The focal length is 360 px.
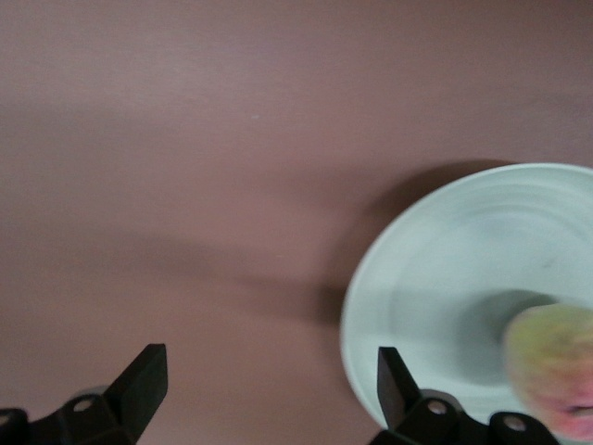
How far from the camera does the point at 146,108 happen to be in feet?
0.791

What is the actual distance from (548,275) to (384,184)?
0.133m

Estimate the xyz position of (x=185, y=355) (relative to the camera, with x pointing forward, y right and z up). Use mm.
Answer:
(285, -90, -105)

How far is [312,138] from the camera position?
239mm

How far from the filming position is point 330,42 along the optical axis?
0.225 metres

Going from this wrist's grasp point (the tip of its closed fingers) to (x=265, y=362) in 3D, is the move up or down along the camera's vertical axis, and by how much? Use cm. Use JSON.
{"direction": "down", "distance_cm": 4.9}

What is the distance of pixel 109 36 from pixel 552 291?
1.143 feet

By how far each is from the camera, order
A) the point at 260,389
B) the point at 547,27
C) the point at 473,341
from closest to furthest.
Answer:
the point at 547,27 → the point at 473,341 → the point at 260,389

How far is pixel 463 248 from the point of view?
247 mm

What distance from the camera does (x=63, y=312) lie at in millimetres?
283

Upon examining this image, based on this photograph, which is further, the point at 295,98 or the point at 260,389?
the point at 260,389

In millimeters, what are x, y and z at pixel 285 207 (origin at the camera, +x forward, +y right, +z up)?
(251, -9, 12)

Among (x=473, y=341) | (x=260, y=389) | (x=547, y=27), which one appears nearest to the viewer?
(x=547, y=27)

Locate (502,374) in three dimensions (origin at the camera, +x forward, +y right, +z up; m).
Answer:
(0.269, 0.154, -0.114)

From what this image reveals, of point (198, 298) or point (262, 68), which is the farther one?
point (198, 298)

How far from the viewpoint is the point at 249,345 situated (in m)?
0.279

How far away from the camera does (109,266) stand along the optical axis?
270 mm

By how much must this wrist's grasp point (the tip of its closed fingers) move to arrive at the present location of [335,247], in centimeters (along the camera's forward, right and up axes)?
(9.2, 3.7, 4.3)

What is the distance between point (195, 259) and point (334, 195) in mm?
111

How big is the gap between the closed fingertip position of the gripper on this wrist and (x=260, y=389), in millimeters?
146

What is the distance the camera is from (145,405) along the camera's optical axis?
12.9 centimetres

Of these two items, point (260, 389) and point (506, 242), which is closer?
point (506, 242)

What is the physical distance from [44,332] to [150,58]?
23.1 cm

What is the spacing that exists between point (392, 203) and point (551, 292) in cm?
13.1

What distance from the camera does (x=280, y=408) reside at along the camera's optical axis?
292 millimetres

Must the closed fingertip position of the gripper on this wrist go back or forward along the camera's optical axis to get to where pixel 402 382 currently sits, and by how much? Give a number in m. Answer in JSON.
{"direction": "back", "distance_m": 0.046}

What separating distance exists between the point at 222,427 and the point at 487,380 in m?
0.216
